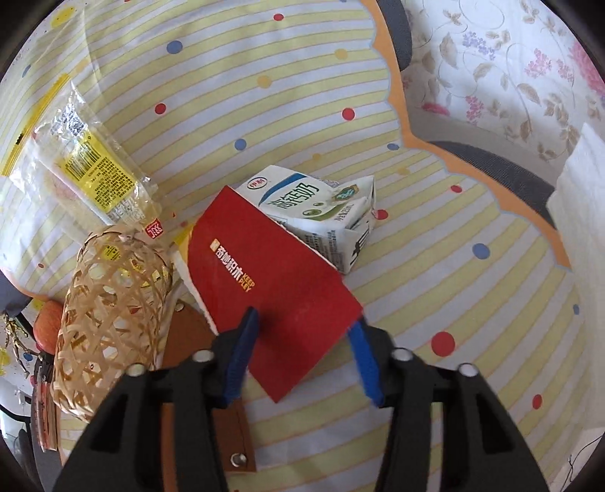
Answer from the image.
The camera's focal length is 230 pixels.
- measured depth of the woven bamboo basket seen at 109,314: 9.4 centimetres
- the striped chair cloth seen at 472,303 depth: 11.3 centimetres
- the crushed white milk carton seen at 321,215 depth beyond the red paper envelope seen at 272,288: 2.2 centimetres
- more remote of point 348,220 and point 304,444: point 348,220
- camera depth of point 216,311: 13.4 centimetres
